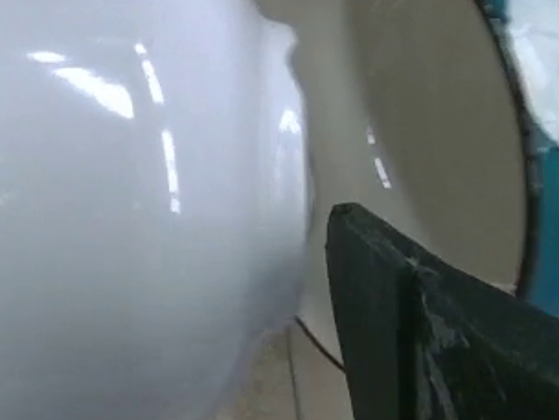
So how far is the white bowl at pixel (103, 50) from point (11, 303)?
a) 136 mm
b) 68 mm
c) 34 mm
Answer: c)
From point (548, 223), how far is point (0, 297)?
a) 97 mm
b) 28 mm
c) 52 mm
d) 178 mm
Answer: a)
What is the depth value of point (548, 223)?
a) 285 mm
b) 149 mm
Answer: b)
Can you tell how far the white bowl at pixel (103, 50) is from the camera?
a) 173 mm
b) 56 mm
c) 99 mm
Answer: c)
